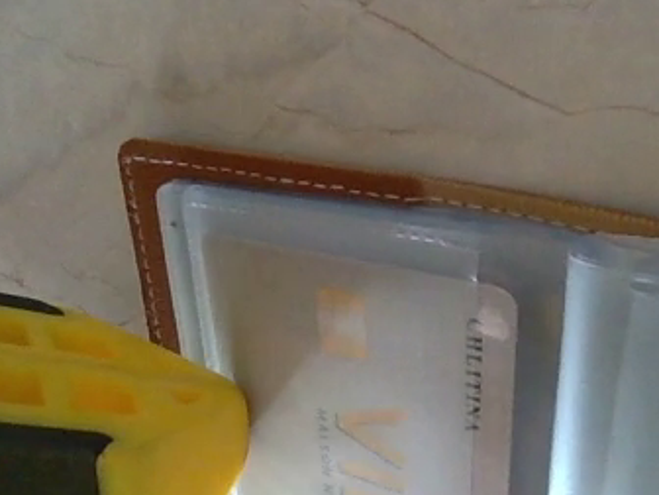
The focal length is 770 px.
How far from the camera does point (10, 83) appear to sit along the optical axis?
15.4cm

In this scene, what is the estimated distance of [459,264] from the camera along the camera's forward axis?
10.3cm

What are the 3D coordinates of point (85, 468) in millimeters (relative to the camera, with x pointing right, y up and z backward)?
(-30, -28, -94)

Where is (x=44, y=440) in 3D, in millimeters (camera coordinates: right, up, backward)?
(-35, -24, -93)

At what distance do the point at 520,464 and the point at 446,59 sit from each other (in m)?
0.056

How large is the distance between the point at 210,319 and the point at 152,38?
0.047m

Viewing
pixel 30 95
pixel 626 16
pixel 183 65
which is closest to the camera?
pixel 626 16

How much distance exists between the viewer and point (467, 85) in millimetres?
101

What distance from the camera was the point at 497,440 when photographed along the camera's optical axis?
0.107 metres

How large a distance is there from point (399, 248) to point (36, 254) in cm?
9.9

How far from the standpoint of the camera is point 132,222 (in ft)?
0.479

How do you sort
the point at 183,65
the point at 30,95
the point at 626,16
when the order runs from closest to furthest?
the point at 626,16, the point at 183,65, the point at 30,95

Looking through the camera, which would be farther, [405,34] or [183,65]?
[183,65]

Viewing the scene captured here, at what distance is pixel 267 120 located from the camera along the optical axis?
12.1 cm

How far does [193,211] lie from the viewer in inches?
5.04

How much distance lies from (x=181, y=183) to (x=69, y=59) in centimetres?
3.3

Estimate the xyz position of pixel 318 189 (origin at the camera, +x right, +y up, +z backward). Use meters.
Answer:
(-0.002, 0.009, -0.118)

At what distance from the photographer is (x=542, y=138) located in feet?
0.320

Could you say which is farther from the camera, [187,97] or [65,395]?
[187,97]

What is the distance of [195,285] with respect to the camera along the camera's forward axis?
13.4cm

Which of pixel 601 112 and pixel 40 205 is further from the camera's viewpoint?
pixel 40 205

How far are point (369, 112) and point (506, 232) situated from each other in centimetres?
2.6

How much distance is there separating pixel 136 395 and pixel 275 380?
2.4 centimetres
